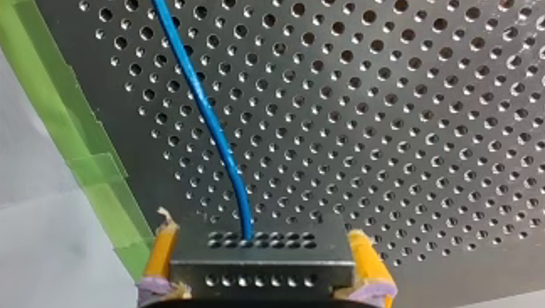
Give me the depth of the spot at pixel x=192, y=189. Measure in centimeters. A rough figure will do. 40 centimeters
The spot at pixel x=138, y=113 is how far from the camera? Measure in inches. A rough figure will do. 15 inches
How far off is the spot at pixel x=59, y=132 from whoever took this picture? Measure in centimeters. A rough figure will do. 38 centimeters
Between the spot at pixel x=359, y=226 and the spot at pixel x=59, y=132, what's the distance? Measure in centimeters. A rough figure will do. 25 centimeters
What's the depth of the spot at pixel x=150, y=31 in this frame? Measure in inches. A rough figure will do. 13 inches
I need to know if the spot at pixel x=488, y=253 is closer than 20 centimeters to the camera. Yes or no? no
